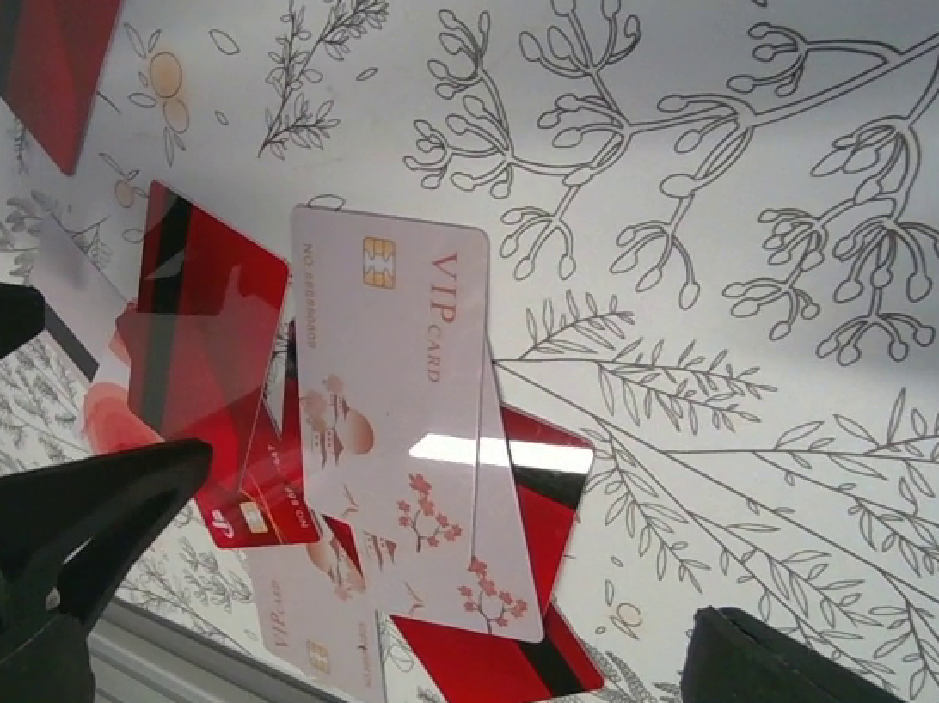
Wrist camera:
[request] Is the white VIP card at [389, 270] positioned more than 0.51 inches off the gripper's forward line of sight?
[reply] Yes
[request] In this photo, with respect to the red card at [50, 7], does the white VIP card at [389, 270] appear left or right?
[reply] Right
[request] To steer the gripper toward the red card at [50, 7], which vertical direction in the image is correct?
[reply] Up
